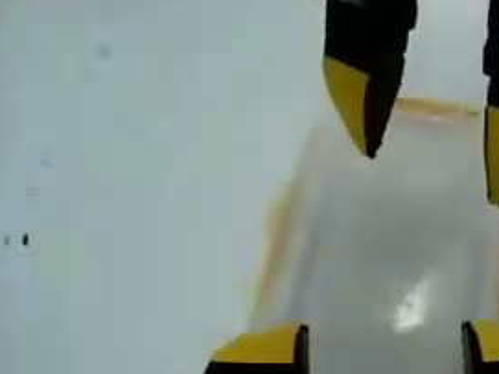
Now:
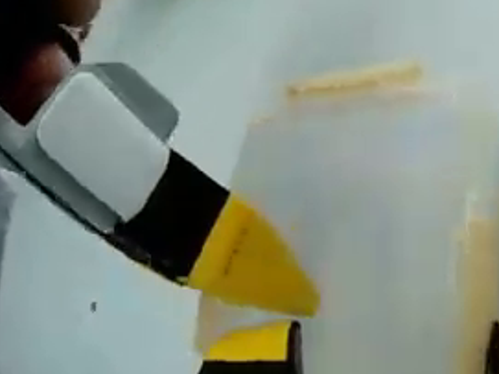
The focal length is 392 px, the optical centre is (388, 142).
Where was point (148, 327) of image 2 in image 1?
[100, 275]
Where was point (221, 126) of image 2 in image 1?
[227, 94]
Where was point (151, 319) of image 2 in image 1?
[106, 268]
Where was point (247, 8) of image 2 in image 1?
out of view
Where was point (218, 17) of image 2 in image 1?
out of view
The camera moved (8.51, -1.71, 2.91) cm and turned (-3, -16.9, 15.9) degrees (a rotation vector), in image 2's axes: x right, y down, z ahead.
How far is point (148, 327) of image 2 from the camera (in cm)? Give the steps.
In image 1: (100, 275)
Lens distortion: too large to triangulate
Estimated depth ≈ 24.6 cm
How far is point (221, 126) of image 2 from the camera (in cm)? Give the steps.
In image 1: (227, 94)
Lens distortion: too large to triangulate
Estimated depth ≈ 29.2 cm
